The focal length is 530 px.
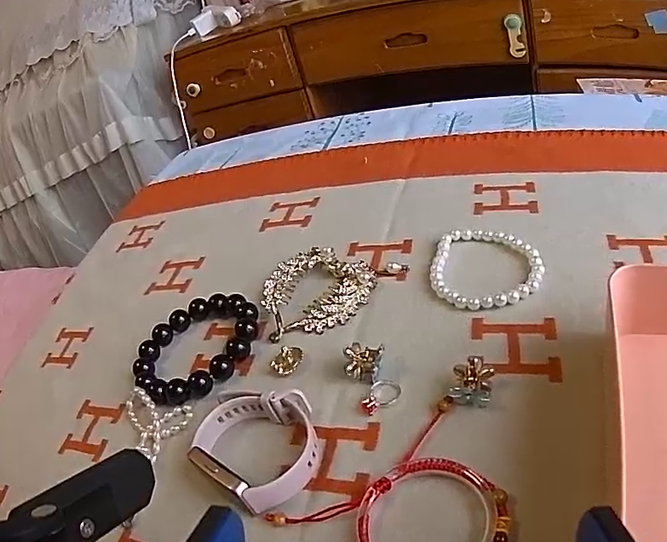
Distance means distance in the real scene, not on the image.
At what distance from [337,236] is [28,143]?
144.3 centimetres

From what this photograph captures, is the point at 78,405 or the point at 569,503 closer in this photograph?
the point at 569,503

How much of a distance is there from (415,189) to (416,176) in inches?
0.87

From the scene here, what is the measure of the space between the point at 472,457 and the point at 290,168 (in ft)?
1.211

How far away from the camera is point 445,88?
3.489 ft

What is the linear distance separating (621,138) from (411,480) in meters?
0.356

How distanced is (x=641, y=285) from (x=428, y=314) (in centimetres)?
12.1

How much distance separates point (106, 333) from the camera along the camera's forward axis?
0.388 meters

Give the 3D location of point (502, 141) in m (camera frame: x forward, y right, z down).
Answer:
(0.437, 0.144, -0.119)

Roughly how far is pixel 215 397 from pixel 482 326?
0.517 feet

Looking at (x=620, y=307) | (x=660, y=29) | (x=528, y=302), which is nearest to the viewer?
(x=620, y=307)

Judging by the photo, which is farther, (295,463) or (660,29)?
(660,29)

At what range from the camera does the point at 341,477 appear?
224 mm

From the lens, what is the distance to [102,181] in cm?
139.2

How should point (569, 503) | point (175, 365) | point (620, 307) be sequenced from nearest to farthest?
point (569, 503)
point (620, 307)
point (175, 365)

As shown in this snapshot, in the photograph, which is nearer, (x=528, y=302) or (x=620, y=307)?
(x=620, y=307)

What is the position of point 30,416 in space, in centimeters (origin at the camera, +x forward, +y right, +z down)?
(34.3, -23.8, 9.7)

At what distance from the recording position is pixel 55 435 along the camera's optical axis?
1.032 feet

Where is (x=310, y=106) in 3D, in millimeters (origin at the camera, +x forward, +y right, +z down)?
(1177, -61, -386)

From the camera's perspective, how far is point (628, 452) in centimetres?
18.3

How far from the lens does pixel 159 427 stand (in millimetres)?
286

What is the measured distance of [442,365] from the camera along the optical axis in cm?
25.9

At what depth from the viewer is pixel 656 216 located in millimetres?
303
